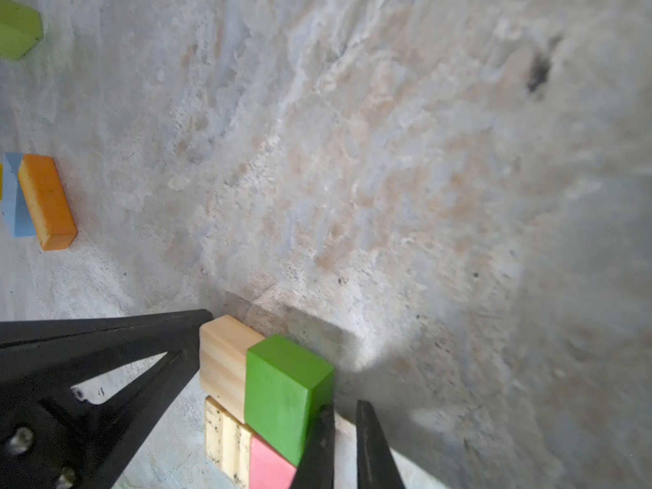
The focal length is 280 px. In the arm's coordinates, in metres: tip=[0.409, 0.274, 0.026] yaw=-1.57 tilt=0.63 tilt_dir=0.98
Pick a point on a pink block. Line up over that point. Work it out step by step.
Pink block: pixel (269, 465)
Going straight down, the gripper lands at: (350, 409)
Offset right in the picture ≈ -0.028 m
Offset up in the picture ≈ -0.023 m
Picture right, in the arm's axes = (cos(yaw), sin(yaw)) = (cos(-1.57), sin(-1.57)) = (0.001, -1.000)
Picture up, in the arm's axes = (-sin(yaw), cos(yaw)) = (1.000, 0.001)
Move = offset right × picture right + offset up × picture up = -0.028 × (0.001, -1.000) + (-0.023) × (1.000, 0.001) = (-0.023, 0.028) m
Target = tip + move = (0.409, 0.274) + (-0.023, 0.028) = (0.386, 0.302) m
Distance to move = √((-0.023)² + 0.028²) = 0.036 m
Lined up before the move (within 0.02 m)? 0.036 ≥ 0.02, so no
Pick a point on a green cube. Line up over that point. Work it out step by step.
Green cube: pixel (284, 389)
Going straight down, the gripper lands at: (350, 409)
Offset right in the picture ≈ -0.016 m
Offset up in the picture ≈ 0.012 m
Picture right, in the arm's axes = (cos(yaw), sin(yaw)) = (cos(-1.57), sin(-1.57)) = (0.001, -1.000)
Picture up, in the arm's axes = (-sin(yaw), cos(yaw)) = (1.000, 0.001)
Move = offset right × picture right + offset up × picture up = -0.016 × (0.001, -1.000) + 0.012 × (1.000, 0.001) = (0.012, 0.016) m
Target = tip + move = (0.409, 0.274) + (0.012, 0.016) = (0.421, 0.290) m
Distance to move = √(0.012² + 0.016²) = 0.02000 m
Lined up before the move (within 0.02 m)? 0.02000 ≥ 0.02, so no
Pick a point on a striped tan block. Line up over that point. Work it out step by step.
Striped tan block: pixel (226, 440)
Going straight down, the gripper lands at: (350, 409)
Offset right in the picture ≈ -0.052 m
Offset up in the picture ≈ -0.023 m
Picture right, in the arm's axes = (cos(yaw), sin(yaw)) = (cos(-1.57), sin(-1.57)) = (0.001, -1.000)
Picture up, in the arm's axes = (-sin(yaw), cos(yaw)) = (1.000, 0.001)
Move = offset right × picture right + offset up × picture up = -0.052 × (0.001, -1.000) + (-0.023) × (1.000, 0.001) = (-0.023, 0.052) m
Target = tip + move = (0.409, 0.274) + (-0.023, 0.052) = (0.386, 0.326) m
Distance to move = √((-0.023)² + 0.052²) = 0.057 m
Lined up before the move (within 0.02 m)? 0.057 ≥ 0.02, so no
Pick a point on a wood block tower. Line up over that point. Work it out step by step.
Wood block tower: pixel (258, 406)
Going straight down, the gripper lands at: (350, 409)
Offset right in the picture ≈ -0.029 m
Offset up in the picture ≈ 0.001 m
Picture right, in the arm's axes = (cos(yaw), sin(yaw)) = (cos(-1.57), sin(-1.57)) = (0.001, -1.000)
Picture up, in the arm's axes = (-sin(yaw), cos(yaw)) = (1.000, 0.001)
Move = offset right × picture right + offset up × picture up = -0.029 × (0.001, -1.000) + 0.001 × (1.000, 0.001) = (0.001, 0.029) m
Target = tip + move = (0.409, 0.274) + (0.001, 0.029) = (0.410, 0.303) m
Distance to move = √(0.001² + 0.029²) = 0.029 m
Lined up before the move (within 0.02 m)? 0.029 ≥ 0.02, so no
